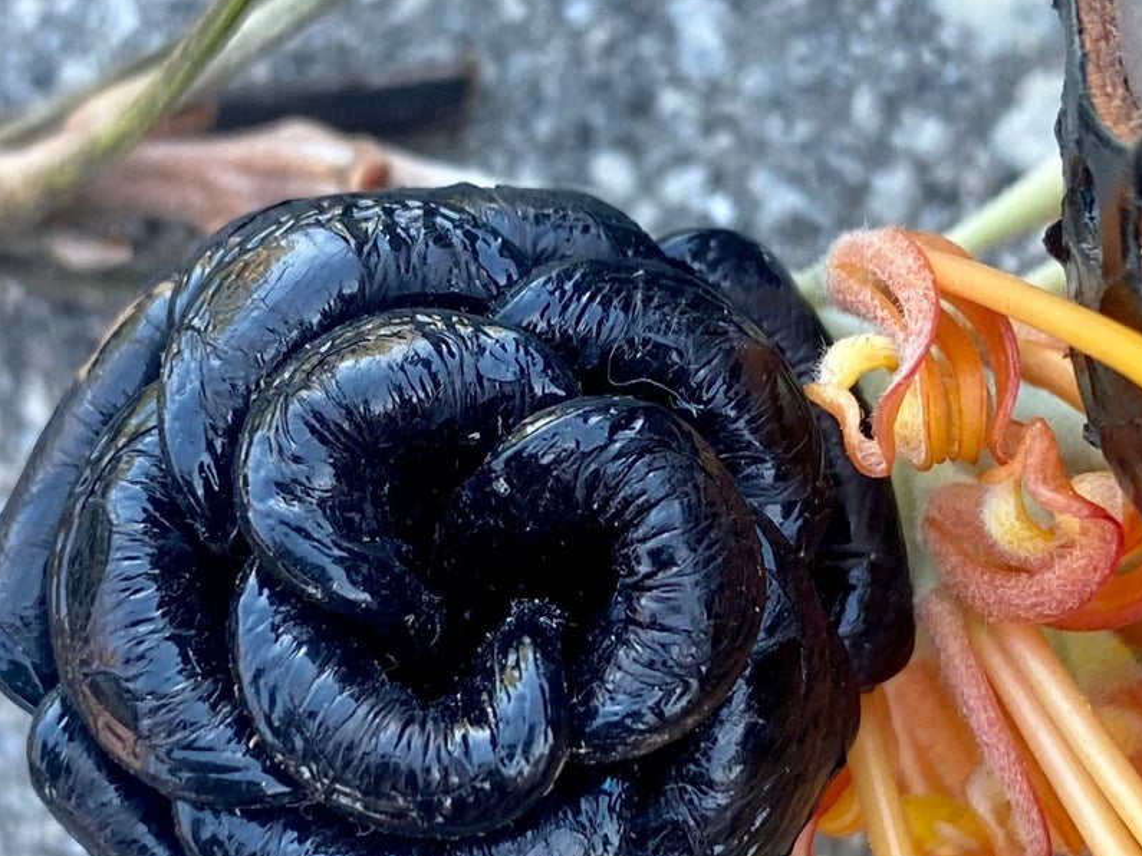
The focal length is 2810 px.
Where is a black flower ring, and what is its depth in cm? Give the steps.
Location: (448, 603)
Edges: (9, 694), (888, 512)
Size in the image = sqrt((888 - 9)^2 + (694 - 512)^2) = 898 px
True size ≈ 2.8 cm
Depth = focal length * true size / size in the image = 2810 * 2.8 / 898 = 8.8 cm
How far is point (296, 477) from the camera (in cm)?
8.4
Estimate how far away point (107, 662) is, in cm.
8.6
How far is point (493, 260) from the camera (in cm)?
9.1
